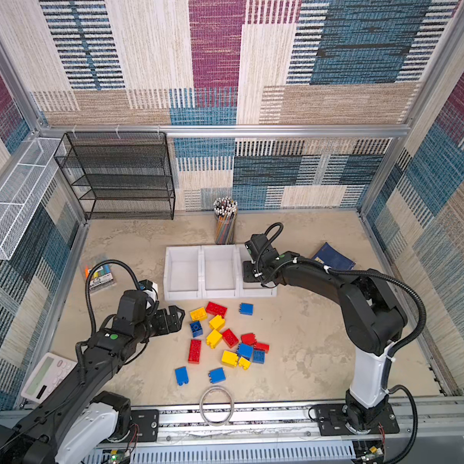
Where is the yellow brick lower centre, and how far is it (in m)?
(215, 337), 0.871 m
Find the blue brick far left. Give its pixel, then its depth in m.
(181, 375), 0.818 m
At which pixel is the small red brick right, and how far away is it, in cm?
(265, 348), 85.3 cm
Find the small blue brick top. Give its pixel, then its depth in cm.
(244, 309), 94.5 cm
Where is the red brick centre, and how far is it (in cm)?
(228, 336), 88.4 cm
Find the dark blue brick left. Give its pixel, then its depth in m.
(196, 327), 0.875 m
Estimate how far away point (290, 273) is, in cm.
68.0
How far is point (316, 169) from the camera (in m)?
1.125
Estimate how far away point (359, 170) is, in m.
1.121
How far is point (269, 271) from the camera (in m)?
0.715
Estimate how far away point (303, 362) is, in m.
0.851
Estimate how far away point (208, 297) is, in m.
0.942
